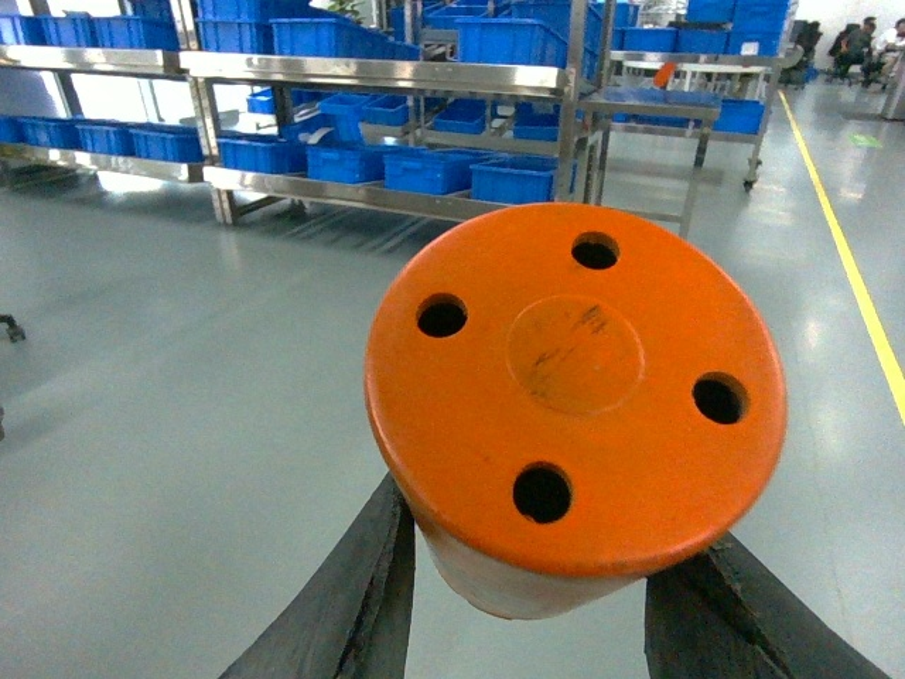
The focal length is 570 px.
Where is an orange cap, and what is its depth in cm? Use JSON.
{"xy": [571, 402], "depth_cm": 6.2}
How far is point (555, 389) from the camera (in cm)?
6.2
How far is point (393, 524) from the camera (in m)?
0.080
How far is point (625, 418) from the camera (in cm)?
6.1
